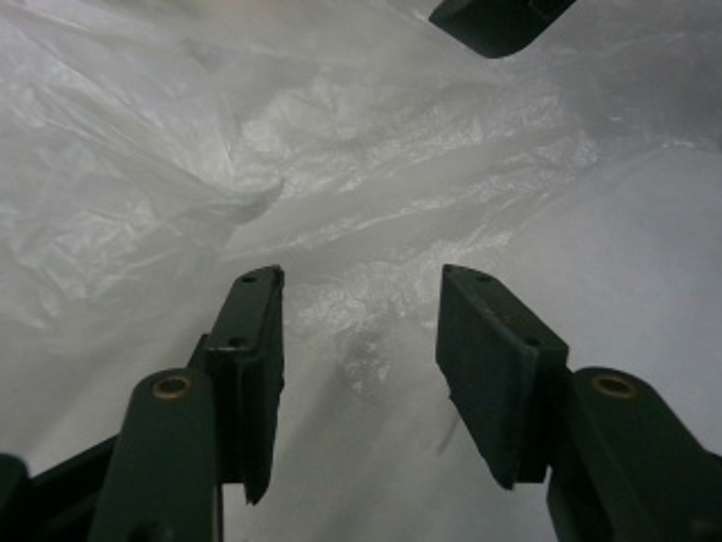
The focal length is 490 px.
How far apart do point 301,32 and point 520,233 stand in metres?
0.118

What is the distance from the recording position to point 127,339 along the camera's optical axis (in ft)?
0.458

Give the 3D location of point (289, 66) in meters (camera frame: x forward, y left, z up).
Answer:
(0.186, 0.027, 0.078)

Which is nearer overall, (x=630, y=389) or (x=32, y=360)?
(x=630, y=389)

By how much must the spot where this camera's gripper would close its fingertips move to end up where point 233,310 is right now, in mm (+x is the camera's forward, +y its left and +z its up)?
(-30, 23, 1)

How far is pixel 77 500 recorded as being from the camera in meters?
0.063

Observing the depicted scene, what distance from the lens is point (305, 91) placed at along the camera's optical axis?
180mm

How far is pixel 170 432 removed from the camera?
6.0 centimetres

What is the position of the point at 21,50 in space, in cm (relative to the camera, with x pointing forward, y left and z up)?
(18.9, 13.9, 9.0)

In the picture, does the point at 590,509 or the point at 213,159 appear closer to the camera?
the point at 590,509

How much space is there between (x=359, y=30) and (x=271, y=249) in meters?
0.101

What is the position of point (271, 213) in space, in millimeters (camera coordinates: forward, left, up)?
(157, 29, 19)

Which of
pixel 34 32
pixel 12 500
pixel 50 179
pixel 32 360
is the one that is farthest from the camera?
pixel 34 32

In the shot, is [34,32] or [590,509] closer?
[590,509]

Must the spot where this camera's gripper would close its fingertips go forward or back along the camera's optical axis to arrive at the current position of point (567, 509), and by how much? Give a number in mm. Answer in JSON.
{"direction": "back", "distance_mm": 43}

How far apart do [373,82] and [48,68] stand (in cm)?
13.1

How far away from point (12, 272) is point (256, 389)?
126 mm

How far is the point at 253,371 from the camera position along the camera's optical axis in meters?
0.073

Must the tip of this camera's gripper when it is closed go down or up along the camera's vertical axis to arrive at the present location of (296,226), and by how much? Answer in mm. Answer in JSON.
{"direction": "up", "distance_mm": 22}

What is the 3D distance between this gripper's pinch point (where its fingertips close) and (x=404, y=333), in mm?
29

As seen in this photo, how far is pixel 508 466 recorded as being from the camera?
0.078 m

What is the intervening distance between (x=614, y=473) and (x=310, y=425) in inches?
3.29

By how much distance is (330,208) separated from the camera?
157 mm

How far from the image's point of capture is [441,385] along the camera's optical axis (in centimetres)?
13.2

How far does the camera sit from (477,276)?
9.6 centimetres

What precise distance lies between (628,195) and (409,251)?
0.227ft

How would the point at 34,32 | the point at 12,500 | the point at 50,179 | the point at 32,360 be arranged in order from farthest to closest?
the point at 34,32 → the point at 50,179 → the point at 32,360 → the point at 12,500
